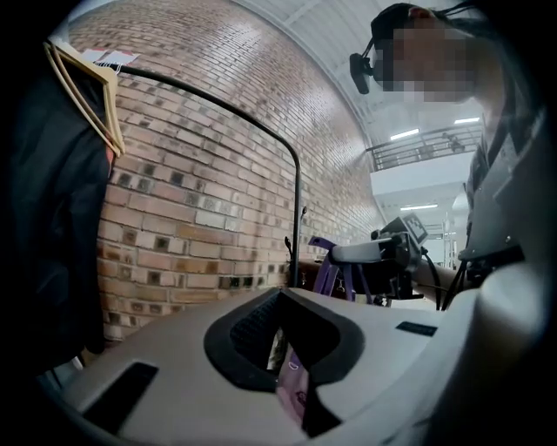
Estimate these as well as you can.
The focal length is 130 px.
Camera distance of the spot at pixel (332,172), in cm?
128.9 cm
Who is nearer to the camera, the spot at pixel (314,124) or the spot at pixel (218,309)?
the spot at pixel (218,309)
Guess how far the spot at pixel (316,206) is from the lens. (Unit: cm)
101.1 cm
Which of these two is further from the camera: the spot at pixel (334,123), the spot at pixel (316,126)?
the spot at pixel (334,123)
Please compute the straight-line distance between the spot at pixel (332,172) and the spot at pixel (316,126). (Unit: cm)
51.8 cm
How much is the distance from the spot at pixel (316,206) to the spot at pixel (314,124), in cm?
92.2 cm
